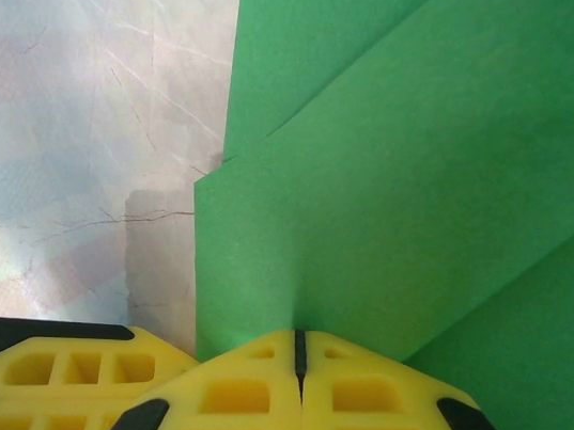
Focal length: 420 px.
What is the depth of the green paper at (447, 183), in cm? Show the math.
True size ≈ 4.0 cm
Opposite edges: (352, 64), (519, 273)
Apparent size = √((519 − 352)² + (273 − 64)²) = 268 px
Distance = focal length × true size ÷ apparent size = 420 × 4.0 ÷ 268 = 6.3 cm
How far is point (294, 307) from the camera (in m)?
0.088
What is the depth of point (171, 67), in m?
0.089
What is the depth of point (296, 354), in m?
0.078
